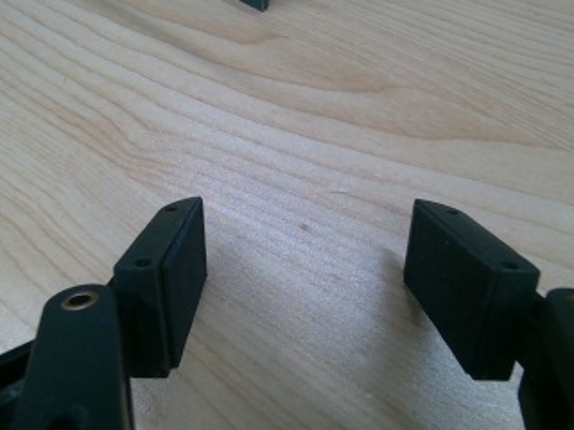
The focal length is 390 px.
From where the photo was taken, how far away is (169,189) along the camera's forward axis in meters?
0.12

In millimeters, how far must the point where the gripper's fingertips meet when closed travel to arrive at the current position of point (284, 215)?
11

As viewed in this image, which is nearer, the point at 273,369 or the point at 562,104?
the point at 273,369

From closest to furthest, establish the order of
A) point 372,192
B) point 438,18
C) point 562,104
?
point 372,192, point 562,104, point 438,18

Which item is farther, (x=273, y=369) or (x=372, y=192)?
(x=372, y=192)

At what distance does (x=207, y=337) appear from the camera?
99mm

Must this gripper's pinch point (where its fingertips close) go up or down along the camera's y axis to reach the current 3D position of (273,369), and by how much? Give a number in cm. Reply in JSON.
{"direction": "down", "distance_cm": 3.0}

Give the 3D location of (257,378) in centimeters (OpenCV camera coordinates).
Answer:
(-0.7, 4.0, 9.5)

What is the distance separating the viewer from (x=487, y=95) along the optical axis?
14.4 centimetres

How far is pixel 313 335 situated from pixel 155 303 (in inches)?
1.90

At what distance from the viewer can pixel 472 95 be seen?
14.4 cm

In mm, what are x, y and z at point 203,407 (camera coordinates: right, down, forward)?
(-20, 46, 91)

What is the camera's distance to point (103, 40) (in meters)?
0.15

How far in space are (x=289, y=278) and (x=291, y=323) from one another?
1.2cm

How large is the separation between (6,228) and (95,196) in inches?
1.04

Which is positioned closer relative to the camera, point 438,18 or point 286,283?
point 286,283

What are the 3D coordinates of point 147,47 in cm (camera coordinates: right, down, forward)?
(-5.4, -6.6, 15.0)

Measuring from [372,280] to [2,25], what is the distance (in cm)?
17.5

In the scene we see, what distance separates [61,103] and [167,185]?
55mm

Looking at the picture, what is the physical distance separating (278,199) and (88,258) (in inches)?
2.25

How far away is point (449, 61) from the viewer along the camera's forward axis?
0.15 metres

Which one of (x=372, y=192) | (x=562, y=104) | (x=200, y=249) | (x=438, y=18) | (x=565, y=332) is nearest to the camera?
(x=565, y=332)

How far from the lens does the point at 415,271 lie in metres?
0.10

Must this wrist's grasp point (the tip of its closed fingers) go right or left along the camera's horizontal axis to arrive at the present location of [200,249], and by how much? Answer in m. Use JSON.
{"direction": "left", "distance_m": 0.026}

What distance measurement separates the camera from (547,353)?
0.204 feet

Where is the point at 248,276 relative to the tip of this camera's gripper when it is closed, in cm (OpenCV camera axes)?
(-1.6, 0.9, -0.5)

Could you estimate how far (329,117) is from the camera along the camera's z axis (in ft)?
0.45
